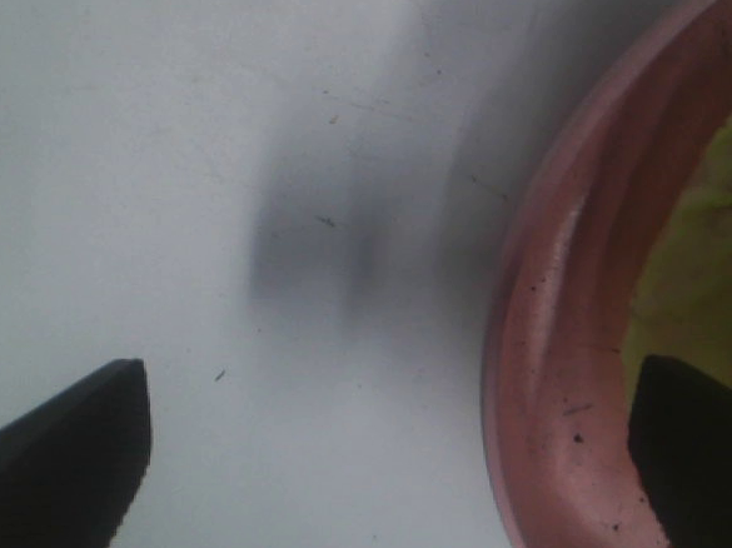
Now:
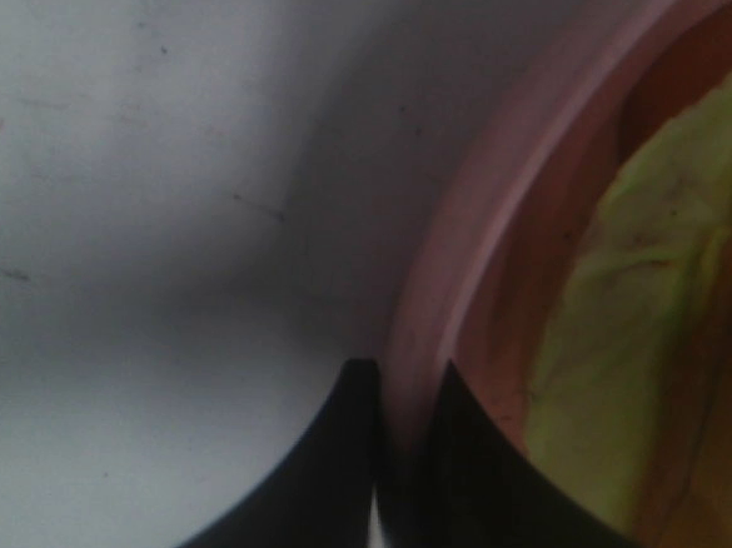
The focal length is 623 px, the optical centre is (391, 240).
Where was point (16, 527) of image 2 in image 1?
[299, 411]
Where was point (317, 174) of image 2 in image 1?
[536, 171]
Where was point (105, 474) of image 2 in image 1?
[361, 384]
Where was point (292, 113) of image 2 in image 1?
[522, 125]
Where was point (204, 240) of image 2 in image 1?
[450, 214]
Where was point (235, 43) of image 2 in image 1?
[489, 75]
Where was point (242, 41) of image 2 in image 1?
[493, 74]
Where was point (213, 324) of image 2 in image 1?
[448, 279]
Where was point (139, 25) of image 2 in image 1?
[429, 63]
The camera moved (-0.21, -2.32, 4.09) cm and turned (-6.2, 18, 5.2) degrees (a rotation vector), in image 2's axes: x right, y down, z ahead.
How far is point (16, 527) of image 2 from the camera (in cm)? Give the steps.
Match in image 1: (299, 411)
Lens distortion: small
Corrected for the turn = (299, 411) rotated by (6.2, -18, -5.2) degrees = (102, 370)
Disparity in y = 370 - 527 = -157 px
Pixels from centre = 370 - 240 = 130 px
Depth = (focal length * move down - pixels from centre * move ahead) / disparity = (623 * (-2.32) - 130 * 4.09) / (-157) = (-1445.36 - 531.7) / (-157) = -1977.06 / (-157) = 12.6 cm
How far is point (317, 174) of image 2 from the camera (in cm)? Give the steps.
Match in image 1: (536, 171)
Lens distortion: small
Corrected for the turn = (536, 171) rotated by (6.2, -18, -5.2) degrees = (329, 99)
Disparity in y = 99 - 174 = -75 px
Pixels from centre = 99 - 240 = -141 px
Depth = (focal length * move down - pixels from centre * move ahead) / disparity = (623 * (-2.32) - (-141) * 4.09) / (-75) = (-1445.36 - (-576.69)) / (-75) = -868.67 / (-75) = 11.6 cm
